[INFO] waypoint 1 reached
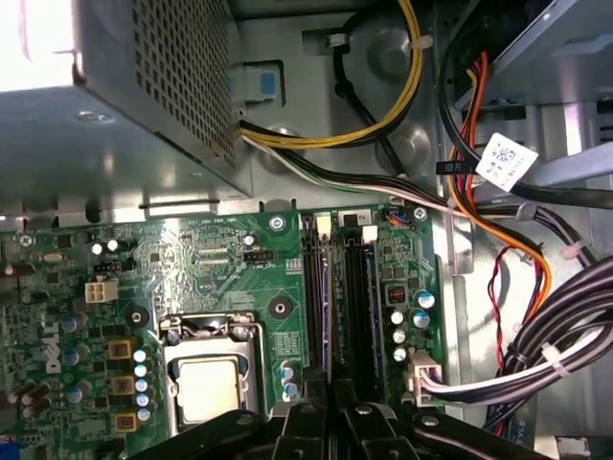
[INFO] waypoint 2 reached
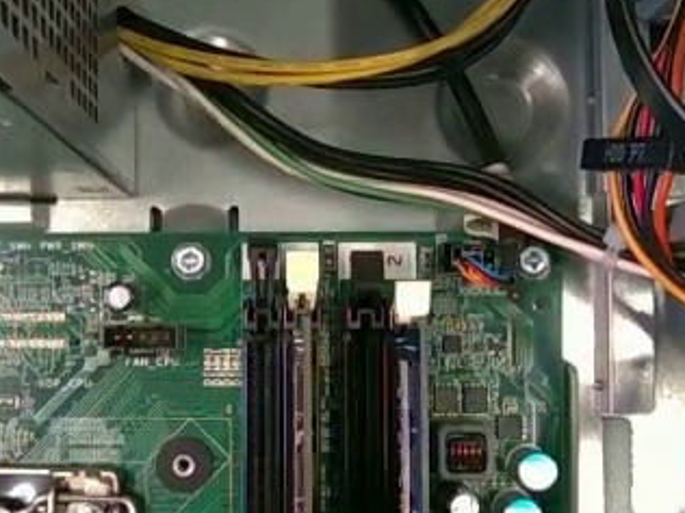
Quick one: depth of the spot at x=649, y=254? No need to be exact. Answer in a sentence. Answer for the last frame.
Along the camera's viewing axis, the spot at x=649, y=254 is 167 mm out.
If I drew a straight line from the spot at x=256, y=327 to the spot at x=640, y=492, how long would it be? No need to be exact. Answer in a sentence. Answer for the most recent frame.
The straight-line distance between the spot at x=256, y=327 and the spot at x=640, y=492 is 97 mm.
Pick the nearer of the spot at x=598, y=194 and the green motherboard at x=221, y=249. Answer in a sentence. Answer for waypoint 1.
Measured from the camera, the closer of the spot at x=598, y=194 and the green motherboard at x=221, y=249 is the spot at x=598, y=194.
